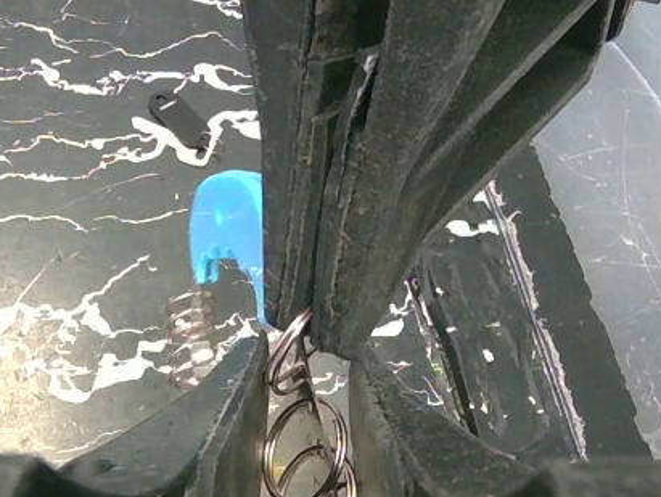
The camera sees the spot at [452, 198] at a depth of 12.3 centimetres.
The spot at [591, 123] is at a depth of 52.2 centimetres.
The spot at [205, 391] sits 10.5 centimetres from the camera.
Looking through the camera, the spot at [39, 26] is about 40.1 centimetres away.
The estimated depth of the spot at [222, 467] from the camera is 7.7 centimetres.
